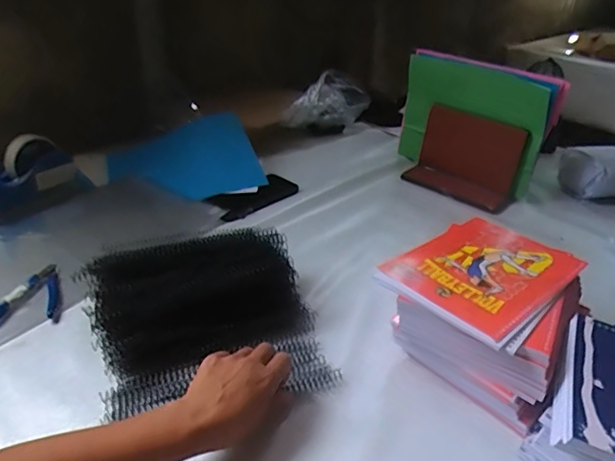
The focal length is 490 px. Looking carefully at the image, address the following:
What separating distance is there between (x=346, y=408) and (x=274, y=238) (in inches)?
9.25

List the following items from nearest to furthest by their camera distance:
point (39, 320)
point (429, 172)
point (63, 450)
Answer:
point (63, 450) < point (39, 320) < point (429, 172)

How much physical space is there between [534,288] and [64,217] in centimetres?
68.5

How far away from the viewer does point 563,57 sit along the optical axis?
2214 mm

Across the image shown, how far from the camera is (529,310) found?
482 millimetres

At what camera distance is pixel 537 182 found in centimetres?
101.9

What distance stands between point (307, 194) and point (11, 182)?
48.8cm

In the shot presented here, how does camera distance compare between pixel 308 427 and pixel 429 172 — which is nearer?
pixel 308 427

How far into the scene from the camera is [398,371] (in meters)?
0.554

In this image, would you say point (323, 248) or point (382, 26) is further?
point (382, 26)

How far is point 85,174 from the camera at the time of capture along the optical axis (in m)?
0.838

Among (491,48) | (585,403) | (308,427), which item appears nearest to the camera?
(585,403)

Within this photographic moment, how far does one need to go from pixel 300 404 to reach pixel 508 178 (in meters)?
0.606

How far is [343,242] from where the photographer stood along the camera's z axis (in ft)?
2.600

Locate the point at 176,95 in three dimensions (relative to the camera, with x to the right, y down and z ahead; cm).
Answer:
(-33.4, -34.5, 124.5)

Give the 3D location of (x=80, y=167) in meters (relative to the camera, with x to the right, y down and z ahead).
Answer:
(-0.389, -0.108, 0.836)

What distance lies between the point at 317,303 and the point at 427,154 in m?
0.481

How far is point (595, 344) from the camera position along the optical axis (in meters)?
0.459

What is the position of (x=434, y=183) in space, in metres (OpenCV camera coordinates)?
(0.245, -0.091, 0.943)

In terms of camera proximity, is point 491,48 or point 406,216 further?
point 491,48

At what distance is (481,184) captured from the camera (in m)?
0.931

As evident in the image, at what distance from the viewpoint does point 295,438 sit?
1.568 feet

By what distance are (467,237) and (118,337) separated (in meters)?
0.418
